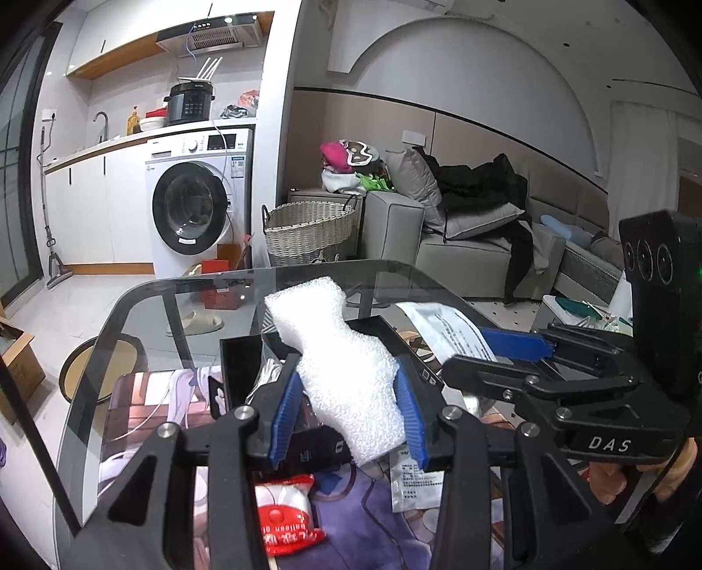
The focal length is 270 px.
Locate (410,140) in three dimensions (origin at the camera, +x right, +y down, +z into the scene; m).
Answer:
(0.442, -1.092, 1.702)

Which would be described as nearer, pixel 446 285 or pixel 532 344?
pixel 532 344

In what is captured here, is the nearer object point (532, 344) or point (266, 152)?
point (532, 344)

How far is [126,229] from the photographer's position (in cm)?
121.6

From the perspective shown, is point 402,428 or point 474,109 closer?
point 402,428

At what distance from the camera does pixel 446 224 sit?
1.358 meters

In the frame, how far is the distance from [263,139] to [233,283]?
973 millimetres

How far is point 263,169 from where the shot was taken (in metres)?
1.198

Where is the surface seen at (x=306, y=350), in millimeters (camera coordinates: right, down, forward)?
(-19, 26, 116)

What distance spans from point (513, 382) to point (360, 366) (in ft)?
0.245

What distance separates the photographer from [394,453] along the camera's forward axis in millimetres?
221

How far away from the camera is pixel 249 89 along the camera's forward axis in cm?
135.3

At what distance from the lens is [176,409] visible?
226 mm

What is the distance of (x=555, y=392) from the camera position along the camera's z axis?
0.280ft

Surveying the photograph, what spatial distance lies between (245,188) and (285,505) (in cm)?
134.3

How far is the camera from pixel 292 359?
0.112 m

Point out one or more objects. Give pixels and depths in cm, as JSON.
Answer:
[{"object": "white foam sheet", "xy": [338, 355], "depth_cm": 11.4}, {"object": "black box", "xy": [246, 373], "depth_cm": 24.9}, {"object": "red-and-white packet", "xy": [285, 518], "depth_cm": 13.9}, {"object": "white pouch", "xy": [413, 482], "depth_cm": 18.9}, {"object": "wicker basket", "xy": [307, 236], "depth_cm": 112.7}]

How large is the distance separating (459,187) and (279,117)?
3.336 feet
